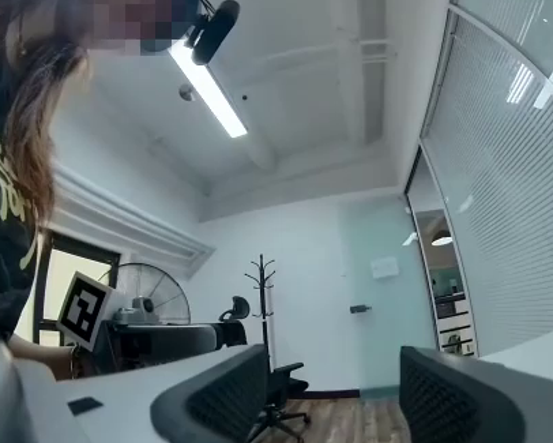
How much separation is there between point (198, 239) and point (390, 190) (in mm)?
2717

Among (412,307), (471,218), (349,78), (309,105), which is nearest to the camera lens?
(471,218)

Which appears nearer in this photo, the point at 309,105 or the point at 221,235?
the point at 309,105

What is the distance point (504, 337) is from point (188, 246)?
3.508 m

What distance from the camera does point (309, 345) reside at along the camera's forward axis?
2036mm

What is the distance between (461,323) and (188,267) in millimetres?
3980

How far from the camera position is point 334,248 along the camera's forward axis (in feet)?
7.748

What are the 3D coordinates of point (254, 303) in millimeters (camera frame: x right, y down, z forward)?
(-317, 1031, 2543)

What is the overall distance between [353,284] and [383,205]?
3.504 feet

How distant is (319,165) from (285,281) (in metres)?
1.802

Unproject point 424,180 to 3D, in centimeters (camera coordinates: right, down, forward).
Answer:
(162.1, -51.4, 191.2)

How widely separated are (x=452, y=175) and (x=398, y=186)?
4.723 feet

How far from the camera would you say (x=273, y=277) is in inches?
100.73

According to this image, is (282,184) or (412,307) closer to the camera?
(412,307)

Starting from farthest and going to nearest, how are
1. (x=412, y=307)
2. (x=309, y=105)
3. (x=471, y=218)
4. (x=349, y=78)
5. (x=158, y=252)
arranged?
(x=158, y=252) > (x=309, y=105) > (x=349, y=78) > (x=412, y=307) > (x=471, y=218)

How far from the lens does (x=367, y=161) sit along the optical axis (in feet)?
9.181

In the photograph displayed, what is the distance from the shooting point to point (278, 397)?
1.187 metres

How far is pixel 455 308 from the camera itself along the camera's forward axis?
5.453 ft

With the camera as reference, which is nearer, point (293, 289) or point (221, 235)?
point (293, 289)

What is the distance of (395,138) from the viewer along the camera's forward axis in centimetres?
220.7

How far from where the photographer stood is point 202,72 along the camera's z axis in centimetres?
157.3

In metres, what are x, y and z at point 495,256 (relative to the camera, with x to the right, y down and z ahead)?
(1.095, 0.151, 0.658)

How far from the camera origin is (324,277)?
2.270m
